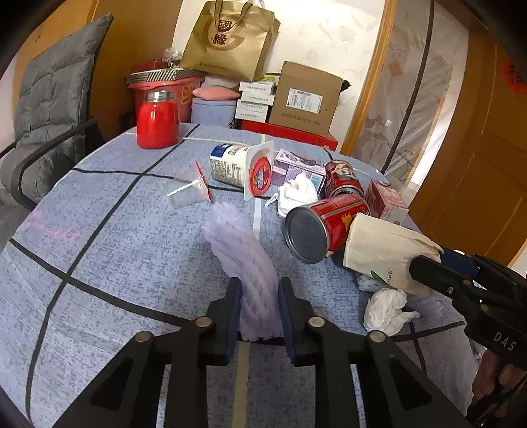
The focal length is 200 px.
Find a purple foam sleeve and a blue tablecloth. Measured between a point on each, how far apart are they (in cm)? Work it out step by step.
Purple foam sleeve: pixel (244, 250), depth ≈ 14.1 cm
Blue tablecloth: pixel (115, 263), depth ≈ 13.2 cm
Offset in the image plane ≈ 10.7 cm
Depth offset = 14.1 − 13.2 = 0.9 cm
Straight-line distance = √(offset in the image plane² + depth offset²) = √(10.7² + 0.9²) = 10.7 cm
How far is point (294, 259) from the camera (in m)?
0.178
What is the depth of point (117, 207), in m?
0.177
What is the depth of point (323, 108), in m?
0.648
